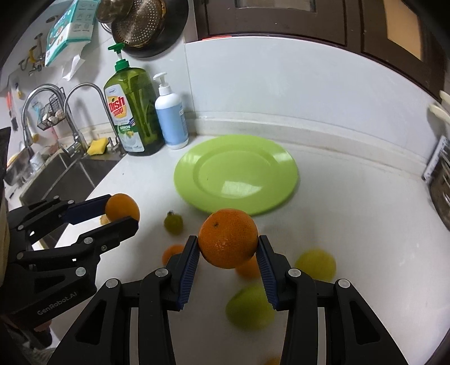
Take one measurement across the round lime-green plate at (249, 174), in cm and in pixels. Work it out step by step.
True size ≈ 22.1 cm
Edge pixels: (174, 170), (298, 177)
Size in the image = √((298 − 174)² + (177 − 170)²) = 124 px
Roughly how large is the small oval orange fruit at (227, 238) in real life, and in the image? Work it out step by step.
True size ≈ 4.0 cm
Edge pixels: (201, 252), (255, 224)
Size in the image = √((255 − 201)² + (252 − 224)²) = 61 px
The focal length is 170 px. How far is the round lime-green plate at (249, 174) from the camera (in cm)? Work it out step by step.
Depth = focal length × true size / size in the image = 170 × 22.1 / 124 = 30.3 cm
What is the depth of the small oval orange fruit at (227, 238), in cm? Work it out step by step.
Depth = focal length × true size / size in the image = 170 × 4.0 / 61 = 11.1 cm
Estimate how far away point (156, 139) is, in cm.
38.7
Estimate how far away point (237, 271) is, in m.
0.18
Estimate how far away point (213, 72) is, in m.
0.32
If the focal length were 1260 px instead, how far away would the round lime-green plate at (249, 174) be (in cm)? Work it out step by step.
Depth = focal length × true size / size in the image = 1260 × 22.1 / 124 = 224.6 cm
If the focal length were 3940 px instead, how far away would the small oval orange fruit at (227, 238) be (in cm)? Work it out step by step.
Depth = focal length × true size / size in the image = 3940 × 4.0 / 61 = 258.4 cm
